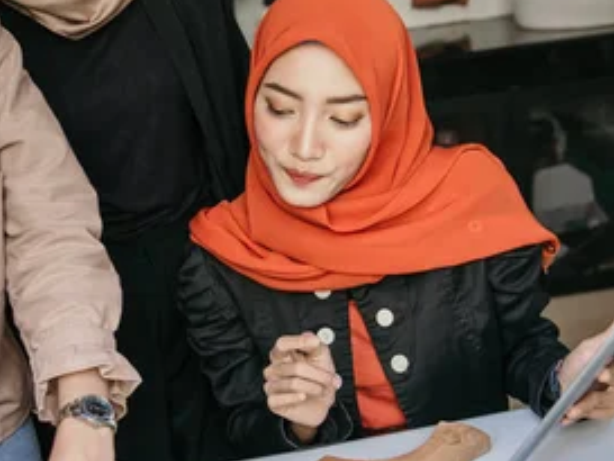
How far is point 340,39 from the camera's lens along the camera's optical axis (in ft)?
4.56

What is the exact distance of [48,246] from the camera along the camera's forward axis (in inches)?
46.2

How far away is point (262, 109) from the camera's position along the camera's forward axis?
1444 mm

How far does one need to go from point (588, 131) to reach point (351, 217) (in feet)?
7.24

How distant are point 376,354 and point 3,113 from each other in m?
0.67

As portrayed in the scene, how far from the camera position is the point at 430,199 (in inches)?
61.5

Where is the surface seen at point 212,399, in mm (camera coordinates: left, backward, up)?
(168, -1736, -300)

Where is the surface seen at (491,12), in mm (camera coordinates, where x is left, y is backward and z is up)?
(-705, -3920, 843)

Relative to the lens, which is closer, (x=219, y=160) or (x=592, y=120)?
(x=219, y=160)

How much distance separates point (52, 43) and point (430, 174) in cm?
65

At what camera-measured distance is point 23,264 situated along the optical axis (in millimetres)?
1178

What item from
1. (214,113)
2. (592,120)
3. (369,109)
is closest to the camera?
(369,109)

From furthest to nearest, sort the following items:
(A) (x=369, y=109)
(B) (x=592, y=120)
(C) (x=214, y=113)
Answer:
(B) (x=592, y=120)
(C) (x=214, y=113)
(A) (x=369, y=109)

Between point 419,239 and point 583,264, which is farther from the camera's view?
point 583,264

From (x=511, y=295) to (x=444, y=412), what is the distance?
21 centimetres

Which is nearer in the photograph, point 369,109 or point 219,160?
point 369,109

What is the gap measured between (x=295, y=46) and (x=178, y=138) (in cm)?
34

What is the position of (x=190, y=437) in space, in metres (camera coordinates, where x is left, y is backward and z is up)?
(0.21, -1.71, -0.36)

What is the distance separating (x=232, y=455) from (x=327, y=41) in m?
0.75

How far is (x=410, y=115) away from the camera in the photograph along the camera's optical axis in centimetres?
155

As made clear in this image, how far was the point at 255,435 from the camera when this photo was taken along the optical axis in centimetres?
147

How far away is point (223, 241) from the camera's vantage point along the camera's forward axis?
156 centimetres

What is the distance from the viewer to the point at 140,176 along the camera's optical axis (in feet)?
5.37
